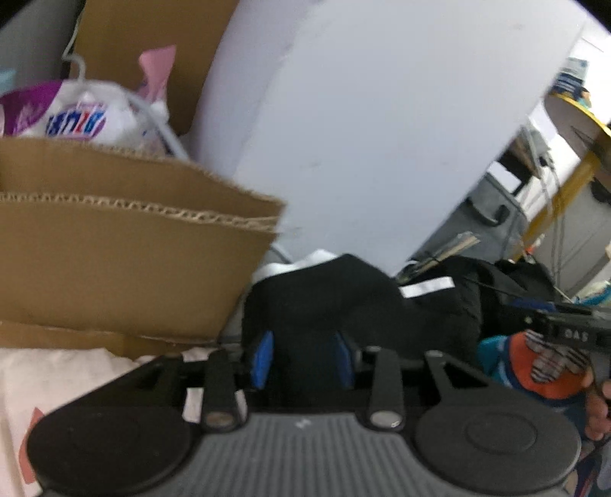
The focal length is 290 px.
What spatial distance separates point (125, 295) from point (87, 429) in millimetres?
163

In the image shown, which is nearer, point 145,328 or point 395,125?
point 395,125

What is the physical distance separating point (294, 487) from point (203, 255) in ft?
0.476

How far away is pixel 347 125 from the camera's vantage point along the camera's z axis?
7.56 inches

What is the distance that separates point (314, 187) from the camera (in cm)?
23.0

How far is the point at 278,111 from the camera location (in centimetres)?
17.6

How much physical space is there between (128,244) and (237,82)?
0.166m

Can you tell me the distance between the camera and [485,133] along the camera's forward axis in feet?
0.639

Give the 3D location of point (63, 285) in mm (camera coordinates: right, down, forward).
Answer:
(-180, 11, 159)

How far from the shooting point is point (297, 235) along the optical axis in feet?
0.846

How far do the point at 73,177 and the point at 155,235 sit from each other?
81 millimetres

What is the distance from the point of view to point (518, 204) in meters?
0.508

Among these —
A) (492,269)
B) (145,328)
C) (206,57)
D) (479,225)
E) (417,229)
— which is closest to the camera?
(145,328)

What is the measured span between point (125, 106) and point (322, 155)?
0.576 feet

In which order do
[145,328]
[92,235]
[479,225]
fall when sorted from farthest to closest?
[479,225], [145,328], [92,235]

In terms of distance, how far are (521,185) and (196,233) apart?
28.78 inches

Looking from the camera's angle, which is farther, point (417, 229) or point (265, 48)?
point (417, 229)

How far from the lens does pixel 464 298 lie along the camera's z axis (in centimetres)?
34.6

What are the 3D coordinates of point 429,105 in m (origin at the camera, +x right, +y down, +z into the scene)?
(0.102, -0.130, 0.177)

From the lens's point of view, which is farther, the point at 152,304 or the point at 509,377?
the point at 509,377

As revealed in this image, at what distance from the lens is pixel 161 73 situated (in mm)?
234

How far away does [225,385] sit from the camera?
7.5 cm

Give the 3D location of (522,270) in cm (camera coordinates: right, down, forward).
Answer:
(42.5, -0.2, 41.4)
